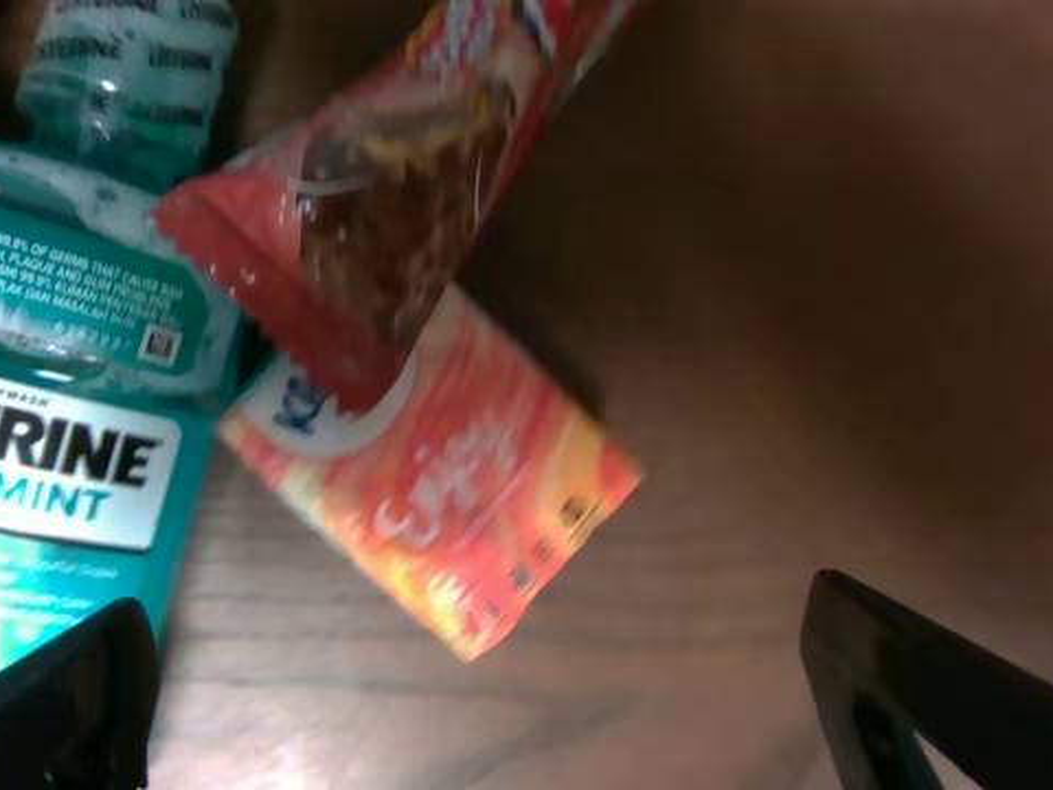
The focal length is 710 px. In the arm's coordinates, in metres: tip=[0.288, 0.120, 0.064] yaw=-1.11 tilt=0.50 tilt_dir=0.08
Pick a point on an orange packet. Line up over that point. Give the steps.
Orange packet: at (446, 494)
Where the gripper would land: (410, 574)
Offset right in the image: about 0.007 m
Offset up in the image: about 0.016 m
Image right, in the arm's axes = (cos(yaw), sin(yaw)) = (cos(-1.11), sin(-1.11)) = (0.445, -0.896)
Image up, in the arm's axes = (-sin(yaw), cos(yaw)) = (0.896, 0.445)
Move = offset right * image right + offset up * image up = 0.007 * (0.445, -0.896) + 0.016 * (0.896, 0.445) = (0.017, 0.001) m
Target = tip + move = (0.288, 0.120) + (0.017, 0.001) = (0.305, 0.121) m
Length of the move = sqrt(0.017^2 + 0.001^2) = 0.017 m
Lined up before moving (within 0.02 m)? 0.017 < 0.02, so yes
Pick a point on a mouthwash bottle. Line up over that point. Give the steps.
Mouthwash bottle: at (5, 439)
Where the gripper would land: (410, 574)
Offset right in the image: about -0.070 m
Offset up in the image: about 0.027 m
Image right, in the arm's axes = (cos(yaw), sin(yaw)) = (cos(-1.11), sin(-1.11)) = (0.445, -0.896)
Image up, in the arm's axes = (-sin(yaw), cos(yaw)) = (0.896, 0.445)
Move = offset right * image right + offset up * image up = -0.070 * (0.445, -0.896) + 0.027 * (0.896, 0.445) = (-0.007, 0.075) m
Target = tip + move = (0.288, 0.120) + (-0.007, 0.075) = (0.281, 0.195) m
Length of the move = sqrt((-0.007)^2 + 0.075^2) = 0.075 m
Lined up before moving (within 0.02 m)? 0.075 >= 0.02, so no
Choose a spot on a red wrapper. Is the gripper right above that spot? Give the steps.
Red wrapper: at (356, 220)
Where the gripper would land: (410, 574)
Offset right in the image: about -0.012 m
Offset up in the image: about 0.066 m
Image right, in the arm's axes = (cos(yaw), sin(yaw)) = (cos(-1.11), sin(-1.11)) = (0.445, -0.896)
Image up, in the arm's axes = (-sin(yaw), cos(yaw)) = (0.896, 0.445)
Move = offset right * image right + offset up * image up = -0.012 * (0.445, -0.896) + 0.066 * (0.896, 0.445) = (0.054, 0.040) m
Target = tip + move = (0.288, 0.120) + (0.054, 0.040) = (0.342, 0.160) m
Length of the move = sqrt(0.054^2 + 0.040^2) = 0.067 m
Lined up (within 0.02 m)? 0.067 >= 0.02, so no
